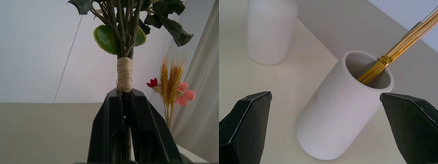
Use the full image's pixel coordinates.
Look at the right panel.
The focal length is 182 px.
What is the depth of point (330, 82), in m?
0.188
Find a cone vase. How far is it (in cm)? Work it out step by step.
Pixel: (337, 116)
Endpoints: (318, 88), (366, 123)
Size in the image = √((366 - 318)² + (123 - 88)²) = 59 px
Real size ≈ 6.7 cm
Distance from the camera = focal length · real size / size in the image = 182 · 6.7 / 59 = 20.7 cm
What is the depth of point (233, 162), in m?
0.060
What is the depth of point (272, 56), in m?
0.321
